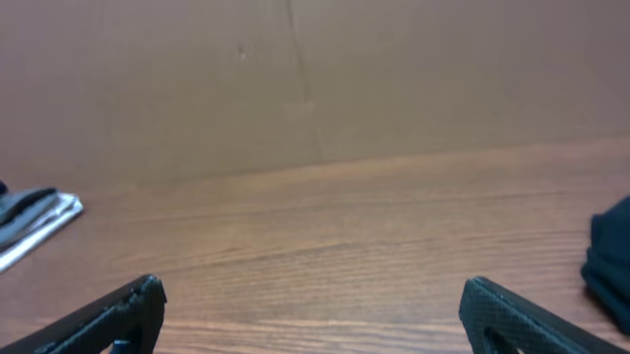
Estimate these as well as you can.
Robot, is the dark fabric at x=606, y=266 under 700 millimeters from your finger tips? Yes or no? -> yes
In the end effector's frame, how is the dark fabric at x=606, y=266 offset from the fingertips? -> 263 millimeters right, 121 millimeters down and 155 millimeters forward
